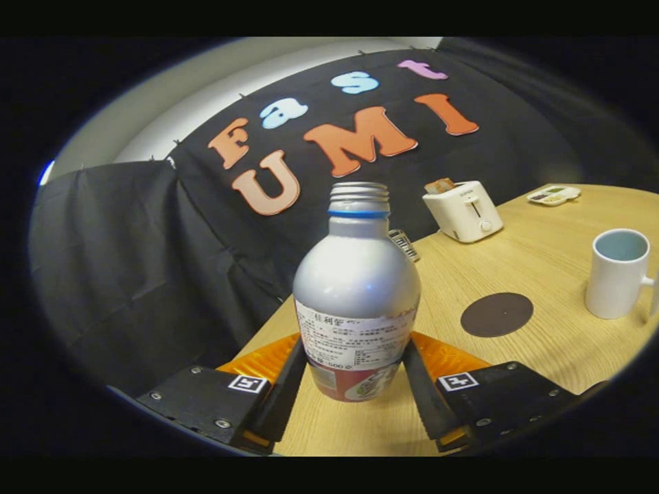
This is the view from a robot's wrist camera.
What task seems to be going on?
Moving or placing an object
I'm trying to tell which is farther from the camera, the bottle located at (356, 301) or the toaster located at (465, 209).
The toaster
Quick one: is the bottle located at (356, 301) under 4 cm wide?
Nope
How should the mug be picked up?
Grip it by its handle or around its sides, keeping it upright.
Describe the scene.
A wide-angle view shows a two-fingered gripper holding a silver metal bottle above a light wooden table. On the table are a white toaster, a white mug, a dark round coaster and a few other small items. Behind it, a black cloth backdrop carries colourful letters.
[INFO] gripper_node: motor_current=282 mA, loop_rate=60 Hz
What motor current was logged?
The logged motor current was 282 mA.
